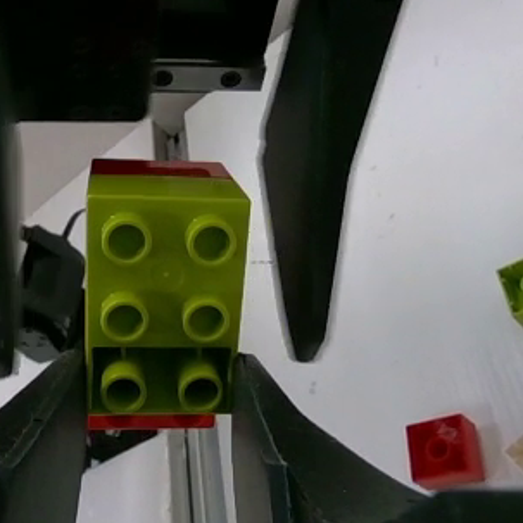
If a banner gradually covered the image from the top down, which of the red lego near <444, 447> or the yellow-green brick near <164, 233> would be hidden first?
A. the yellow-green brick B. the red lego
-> A
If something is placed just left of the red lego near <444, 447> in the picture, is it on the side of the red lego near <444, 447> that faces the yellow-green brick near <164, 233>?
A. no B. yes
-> B
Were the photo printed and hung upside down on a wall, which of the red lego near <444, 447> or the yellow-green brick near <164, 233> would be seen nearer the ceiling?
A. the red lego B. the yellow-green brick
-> A
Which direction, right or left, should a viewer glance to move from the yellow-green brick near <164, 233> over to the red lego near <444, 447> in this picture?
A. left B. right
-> B
